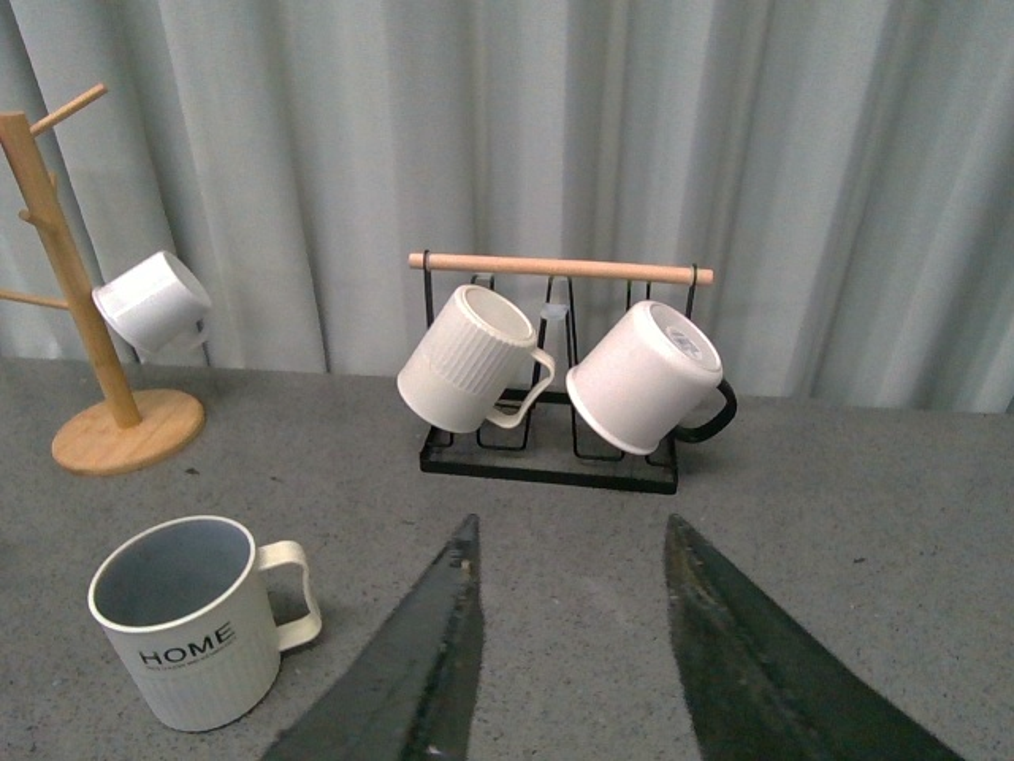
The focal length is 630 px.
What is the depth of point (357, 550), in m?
0.480
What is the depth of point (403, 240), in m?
0.618
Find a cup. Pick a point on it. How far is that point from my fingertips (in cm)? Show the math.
Where the fingertips would meet: at (557, 530), depth ≈ 10.0 cm
Cup: at (186, 620), depth ≈ 30.6 cm
Ahead = object depth - fingertip depth = 30.6 - 10.0 = 20.6 cm
Right of the fingertips ≈ -16.5 cm
Down from the fingertips ≈ 9.1 cm
Straight-line distance = √(ahead² + right² + down²) = √(20.6² + (-16.5)² + 9.1²) = 27.9 cm
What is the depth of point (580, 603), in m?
0.438
